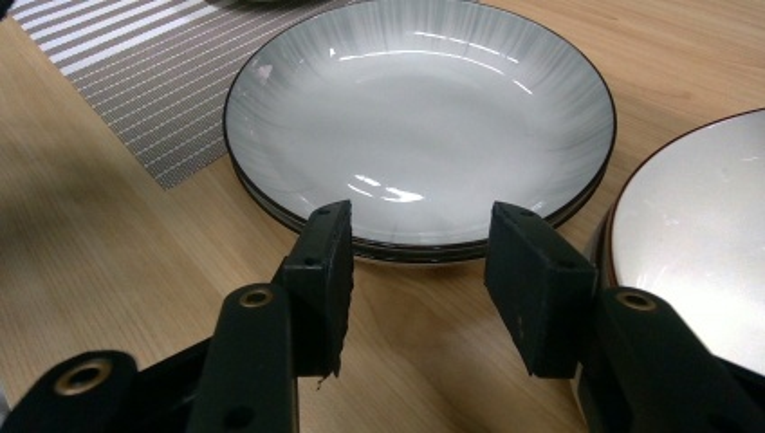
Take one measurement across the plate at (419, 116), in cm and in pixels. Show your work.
Physical size ≈ 16.7 cm
Edges: (224, 130), (614, 130)
Size in the image = 614 - 224 = 390 px
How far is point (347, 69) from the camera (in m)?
0.234
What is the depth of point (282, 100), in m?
0.211
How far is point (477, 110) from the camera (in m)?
0.216
